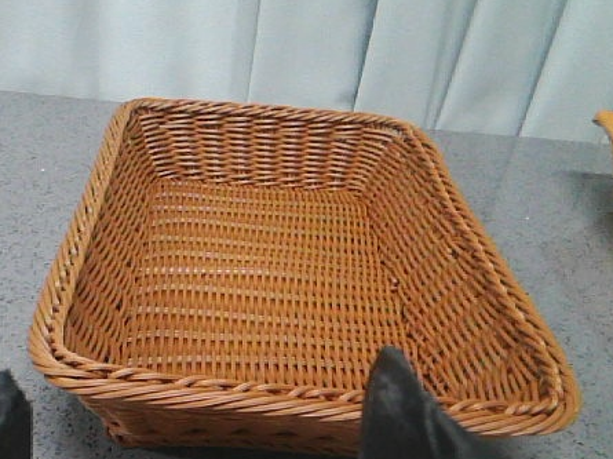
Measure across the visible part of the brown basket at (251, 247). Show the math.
True size: about 24.2 cm
Edges: (51, 269), (518, 285)
Size in the image = sqrt((518 - 51)^2 + (285 - 269)^2) = 467 px
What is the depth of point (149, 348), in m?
0.377
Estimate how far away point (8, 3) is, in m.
0.664
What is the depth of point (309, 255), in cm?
47.3
